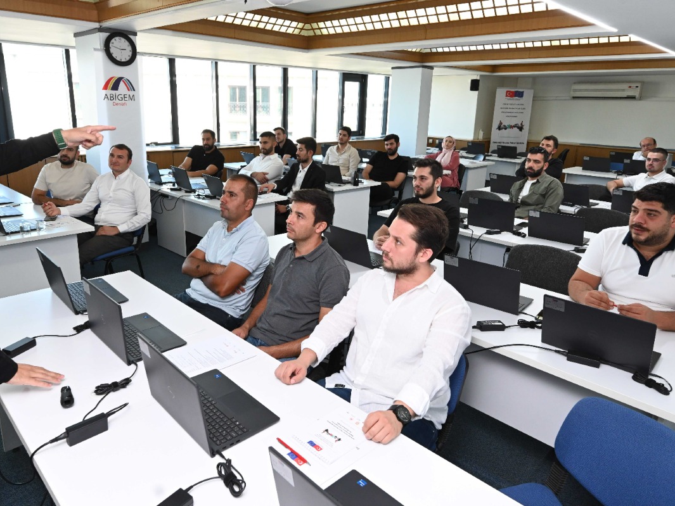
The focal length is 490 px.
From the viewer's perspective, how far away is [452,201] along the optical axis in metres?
4.93

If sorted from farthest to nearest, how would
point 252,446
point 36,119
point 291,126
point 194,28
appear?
point 291,126 → point 36,119 → point 194,28 → point 252,446

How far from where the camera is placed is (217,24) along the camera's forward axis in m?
6.27

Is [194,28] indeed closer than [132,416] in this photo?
No

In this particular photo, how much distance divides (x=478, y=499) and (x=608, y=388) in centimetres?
92

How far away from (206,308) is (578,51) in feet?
23.2

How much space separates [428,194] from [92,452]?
3115 mm

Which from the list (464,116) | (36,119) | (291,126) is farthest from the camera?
(464,116)

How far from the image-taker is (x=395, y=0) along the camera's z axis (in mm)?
5866

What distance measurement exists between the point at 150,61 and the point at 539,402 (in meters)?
8.41

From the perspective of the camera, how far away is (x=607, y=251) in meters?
2.80

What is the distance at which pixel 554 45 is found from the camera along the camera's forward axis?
7.66 m

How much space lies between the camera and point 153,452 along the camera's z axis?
1.45 m

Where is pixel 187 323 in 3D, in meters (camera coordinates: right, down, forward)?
(-0.72, 0.34, 2.31)

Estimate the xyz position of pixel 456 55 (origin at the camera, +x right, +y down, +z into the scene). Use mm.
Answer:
(2084, -3524, 9025)

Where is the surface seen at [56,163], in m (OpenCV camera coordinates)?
(-3.04, -0.97, 5.08)

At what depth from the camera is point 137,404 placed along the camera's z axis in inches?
66.0

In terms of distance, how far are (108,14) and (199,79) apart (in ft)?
14.8

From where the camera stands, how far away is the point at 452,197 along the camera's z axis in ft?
16.9

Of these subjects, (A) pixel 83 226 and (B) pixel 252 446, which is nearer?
(B) pixel 252 446

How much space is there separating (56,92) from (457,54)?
22.3ft

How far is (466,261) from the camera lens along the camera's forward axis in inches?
104

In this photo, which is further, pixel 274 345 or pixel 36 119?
pixel 36 119
